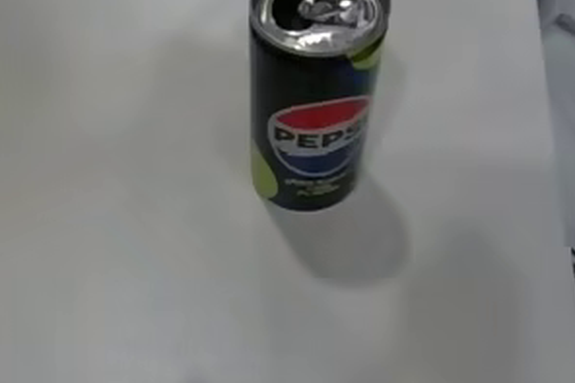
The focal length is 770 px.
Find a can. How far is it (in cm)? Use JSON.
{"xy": [315, 41], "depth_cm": 27.5}
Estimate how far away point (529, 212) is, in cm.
35.0
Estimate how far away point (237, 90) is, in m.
0.40
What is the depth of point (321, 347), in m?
0.33
